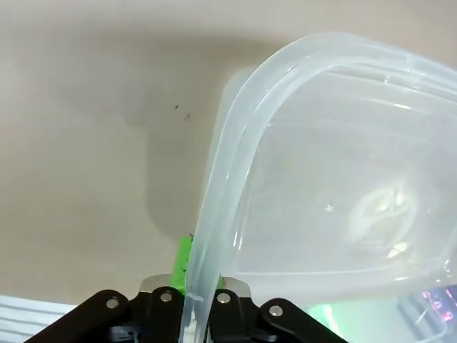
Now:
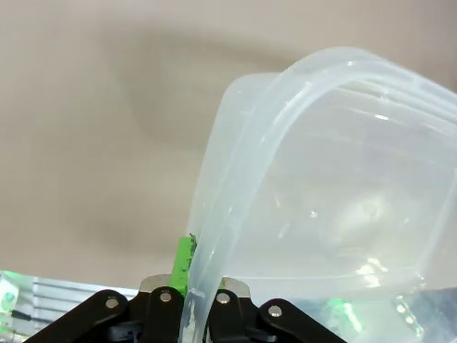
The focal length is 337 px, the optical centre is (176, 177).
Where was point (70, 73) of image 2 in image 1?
out of view
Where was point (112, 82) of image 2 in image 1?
out of view
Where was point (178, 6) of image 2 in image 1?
out of view
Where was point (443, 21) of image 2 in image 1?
out of view
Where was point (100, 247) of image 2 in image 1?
out of view
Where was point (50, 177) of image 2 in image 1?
out of view
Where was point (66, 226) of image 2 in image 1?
out of view
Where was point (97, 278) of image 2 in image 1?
out of view
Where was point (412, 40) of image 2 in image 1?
out of view
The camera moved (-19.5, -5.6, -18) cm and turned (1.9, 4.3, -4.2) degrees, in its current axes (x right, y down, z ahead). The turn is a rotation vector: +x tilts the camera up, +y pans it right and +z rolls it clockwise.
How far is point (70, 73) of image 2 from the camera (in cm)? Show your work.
In image 1: out of view, so can't triangulate
Depth by eye ≈ 26.9 cm
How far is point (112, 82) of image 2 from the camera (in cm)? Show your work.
In image 1: out of view, so can't triangulate
Depth by eye ≈ 27.8 cm
